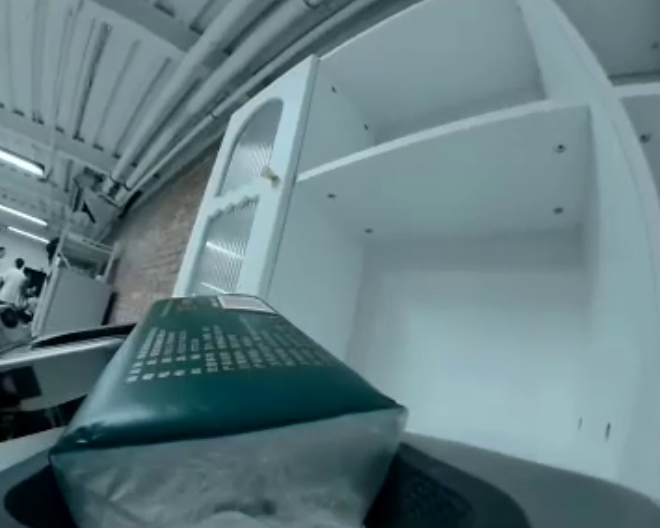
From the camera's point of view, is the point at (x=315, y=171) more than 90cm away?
No.
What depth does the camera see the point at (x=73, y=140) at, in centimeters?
Roughly 214.0cm.
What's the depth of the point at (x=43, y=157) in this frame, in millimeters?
Roughly 2081mm.
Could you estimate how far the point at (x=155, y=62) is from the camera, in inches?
Roughly 57.6in.
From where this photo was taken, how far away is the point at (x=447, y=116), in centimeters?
Roughly 57.7cm.
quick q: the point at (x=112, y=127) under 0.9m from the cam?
No.
